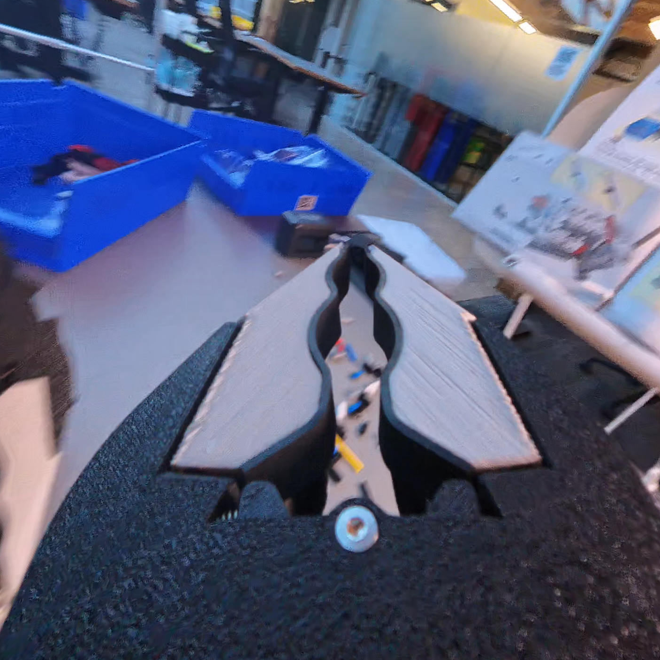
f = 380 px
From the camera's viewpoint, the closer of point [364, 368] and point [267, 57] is point [364, 368].
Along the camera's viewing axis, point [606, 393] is 7 ft out.
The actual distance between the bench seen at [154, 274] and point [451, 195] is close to 16 ft.
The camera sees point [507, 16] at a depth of 12 ft.
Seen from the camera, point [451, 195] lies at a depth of 15 ft.
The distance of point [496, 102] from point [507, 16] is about 3 ft.
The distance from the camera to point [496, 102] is 12 ft.
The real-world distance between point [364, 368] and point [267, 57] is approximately 12 ft.
